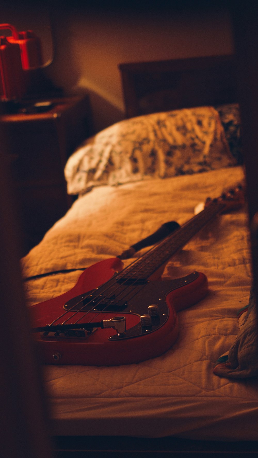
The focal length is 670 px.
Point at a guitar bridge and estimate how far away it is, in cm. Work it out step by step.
Pixel: (69, 334)
Edge pixels: (40, 336), (96, 330)
Apparent span = sqrt((96 - 40)^2 + (336 - 330)^2) = 56 px
True span: about 13.8 cm
Distance from the camera = focal length * true span / apparent span = 670 * 13.8 / 56 = 165.1 cm
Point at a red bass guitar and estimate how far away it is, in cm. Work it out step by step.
Pixel: (125, 303)
Edge pixels: (44, 362), (242, 203)
Apparent span = sqrt((242 - 44)^2 + (362 - 203)^2) = 254 px
True span: about 66.6 cm
Distance from the camera = focal length * true span / apparent span = 670 * 66.6 / 254 = 175.7 cm
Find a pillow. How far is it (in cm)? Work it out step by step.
Pixel: (150, 149)
Edge pixels: (64, 168), (223, 133)
Apparent span = sqrt((223 - 64)^2 + (168 - 133)^2) = 163 px
True span: about 76.2 cm
Distance from the camera = focal length * true span / apparent span = 670 * 76.2 / 163 = 313.2 cm
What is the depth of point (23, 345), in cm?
111.7
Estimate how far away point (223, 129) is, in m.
3.18
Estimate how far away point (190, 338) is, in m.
1.70
